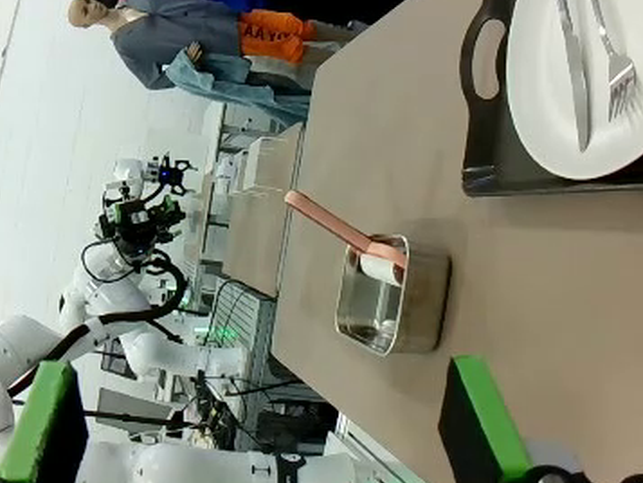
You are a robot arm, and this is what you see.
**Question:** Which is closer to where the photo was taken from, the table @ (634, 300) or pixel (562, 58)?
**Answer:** table @ (634, 300)

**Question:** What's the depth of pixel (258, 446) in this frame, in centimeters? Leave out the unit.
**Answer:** 218.8

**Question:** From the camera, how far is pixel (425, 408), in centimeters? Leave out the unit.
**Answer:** 67.0

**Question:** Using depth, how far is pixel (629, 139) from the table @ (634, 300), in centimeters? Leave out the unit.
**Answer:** 11.0

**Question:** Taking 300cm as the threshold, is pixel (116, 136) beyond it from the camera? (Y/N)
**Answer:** Y

